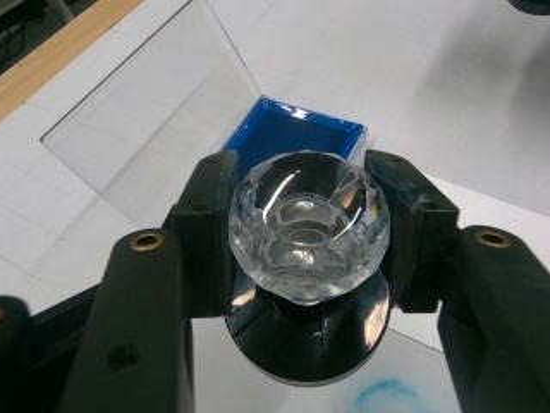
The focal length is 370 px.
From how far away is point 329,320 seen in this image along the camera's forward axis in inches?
4.16

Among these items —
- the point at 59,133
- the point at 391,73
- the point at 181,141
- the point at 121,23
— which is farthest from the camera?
the point at 121,23

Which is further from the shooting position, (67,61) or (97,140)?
(67,61)

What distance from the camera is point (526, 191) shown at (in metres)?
0.23

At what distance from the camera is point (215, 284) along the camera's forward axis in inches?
3.32

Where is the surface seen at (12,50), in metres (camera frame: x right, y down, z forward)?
(-1.120, -0.665, 1.608)

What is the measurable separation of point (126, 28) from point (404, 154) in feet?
1.06

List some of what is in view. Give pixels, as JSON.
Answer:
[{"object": "stamp", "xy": [308, 226]}]

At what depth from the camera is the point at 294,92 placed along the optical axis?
31.2cm

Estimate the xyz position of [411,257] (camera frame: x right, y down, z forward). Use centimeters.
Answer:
(3.0, 1.1, 8.2)

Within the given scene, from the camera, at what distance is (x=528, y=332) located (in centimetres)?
5.3

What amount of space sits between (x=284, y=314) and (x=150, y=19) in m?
0.40

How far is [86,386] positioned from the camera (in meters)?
0.05

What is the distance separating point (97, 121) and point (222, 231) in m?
0.15

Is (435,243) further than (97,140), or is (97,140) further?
(97,140)

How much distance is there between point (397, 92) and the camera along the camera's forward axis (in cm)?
29.7

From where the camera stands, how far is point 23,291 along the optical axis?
243 millimetres

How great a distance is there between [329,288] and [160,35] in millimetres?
198
